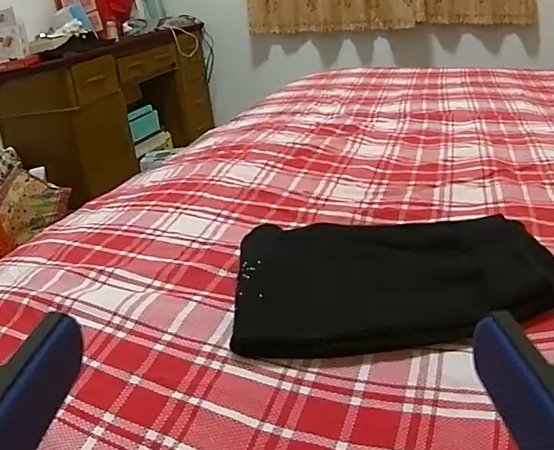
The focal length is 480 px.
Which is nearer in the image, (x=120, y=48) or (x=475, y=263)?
(x=475, y=263)

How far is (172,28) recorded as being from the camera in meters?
2.165

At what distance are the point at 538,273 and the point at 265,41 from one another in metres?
2.401

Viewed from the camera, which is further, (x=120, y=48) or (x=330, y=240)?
(x=120, y=48)

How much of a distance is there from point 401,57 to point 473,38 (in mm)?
392

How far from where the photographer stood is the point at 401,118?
888 mm

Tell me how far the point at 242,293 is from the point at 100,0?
208.9cm

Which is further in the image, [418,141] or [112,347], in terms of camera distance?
[418,141]

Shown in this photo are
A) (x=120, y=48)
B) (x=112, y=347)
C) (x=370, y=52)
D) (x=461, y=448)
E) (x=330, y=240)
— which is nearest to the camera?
(x=461, y=448)

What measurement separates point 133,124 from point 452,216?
1757mm

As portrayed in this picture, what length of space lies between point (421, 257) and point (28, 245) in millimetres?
465

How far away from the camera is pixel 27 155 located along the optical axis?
179.3 centimetres

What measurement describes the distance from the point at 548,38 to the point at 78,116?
7.029 feet

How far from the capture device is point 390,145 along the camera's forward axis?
2.458 feet

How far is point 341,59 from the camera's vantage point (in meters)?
2.376

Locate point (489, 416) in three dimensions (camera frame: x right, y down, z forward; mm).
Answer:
(138, 128, 270)

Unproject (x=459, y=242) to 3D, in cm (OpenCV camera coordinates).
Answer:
(17.7, 1.9, 43.6)

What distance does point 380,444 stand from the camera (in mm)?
268

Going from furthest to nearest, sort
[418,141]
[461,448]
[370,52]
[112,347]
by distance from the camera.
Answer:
[370,52] → [418,141] → [112,347] → [461,448]

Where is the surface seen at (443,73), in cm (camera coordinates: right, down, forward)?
(50.0, -44.4, 130.2)

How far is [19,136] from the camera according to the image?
1.765 meters

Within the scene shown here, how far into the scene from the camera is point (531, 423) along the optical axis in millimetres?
87

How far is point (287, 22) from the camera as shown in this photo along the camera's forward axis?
2.333m
